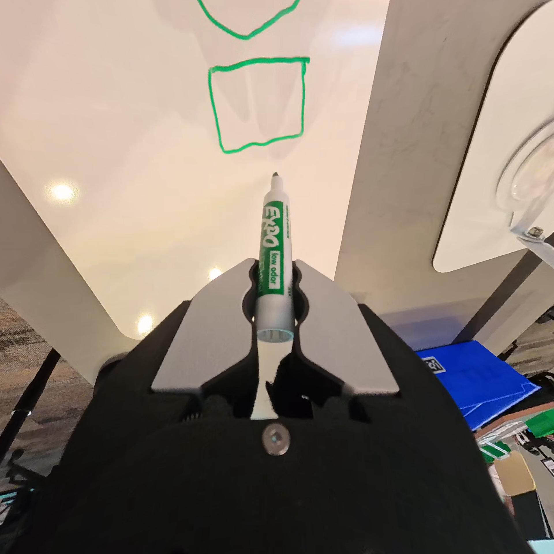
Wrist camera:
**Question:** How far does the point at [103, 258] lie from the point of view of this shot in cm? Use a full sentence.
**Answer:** The camera sees the point at [103, 258] at a depth of 18.5 cm.

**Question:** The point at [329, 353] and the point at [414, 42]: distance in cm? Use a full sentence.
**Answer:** Taking depth into account, the point at [329, 353] and the point at [414, 42] are 19.8 cm apart.

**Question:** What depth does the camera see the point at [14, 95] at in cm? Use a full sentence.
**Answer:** From where the picture was taken, the point at [14, 95] is about 12.1 cm away.

